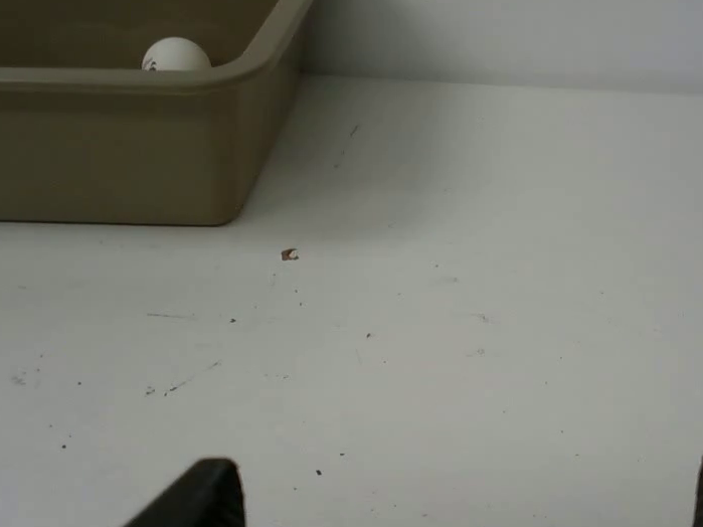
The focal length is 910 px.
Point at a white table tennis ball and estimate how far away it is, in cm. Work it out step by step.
Position in the image: (176, 53)
Opposite edges: (144, 54), (205, 52)
Apparent span = sqrt((205 - 144)^2 + (54 - 52)^2) = 61 px
True span ≈ 3.4 cm
Depth = focal length * true span / apparent span = 910 * 3.4 / 61 = 50.7 cm
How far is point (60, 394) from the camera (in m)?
0.35
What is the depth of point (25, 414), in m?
0.34
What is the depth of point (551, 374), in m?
0.36
